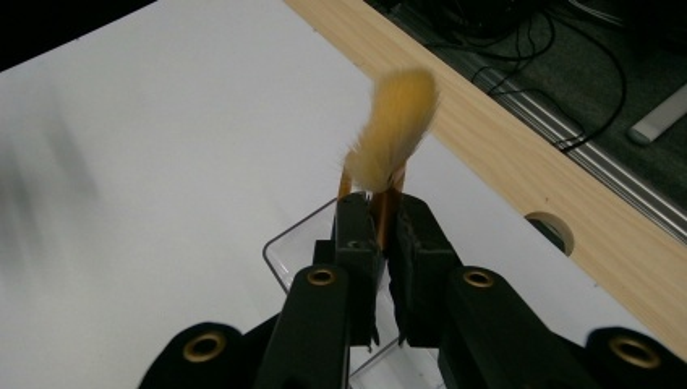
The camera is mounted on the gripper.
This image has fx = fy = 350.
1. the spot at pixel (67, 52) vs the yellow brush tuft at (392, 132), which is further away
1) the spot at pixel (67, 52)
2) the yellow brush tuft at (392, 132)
1
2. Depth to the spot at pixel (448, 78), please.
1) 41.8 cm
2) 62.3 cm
1
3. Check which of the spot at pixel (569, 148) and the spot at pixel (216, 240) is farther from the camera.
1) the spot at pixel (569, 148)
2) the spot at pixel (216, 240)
1
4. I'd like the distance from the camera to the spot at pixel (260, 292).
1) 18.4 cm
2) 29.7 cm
2
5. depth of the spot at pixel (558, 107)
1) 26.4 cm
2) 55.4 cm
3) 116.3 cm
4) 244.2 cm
3
